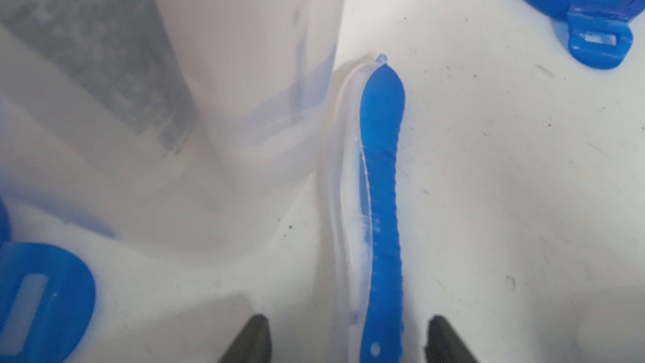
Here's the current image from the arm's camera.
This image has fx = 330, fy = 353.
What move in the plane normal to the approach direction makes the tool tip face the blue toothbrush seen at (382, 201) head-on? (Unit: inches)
right 0.6 inches, then up 0.7 inches
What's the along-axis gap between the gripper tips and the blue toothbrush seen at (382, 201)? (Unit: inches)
1.1 inches
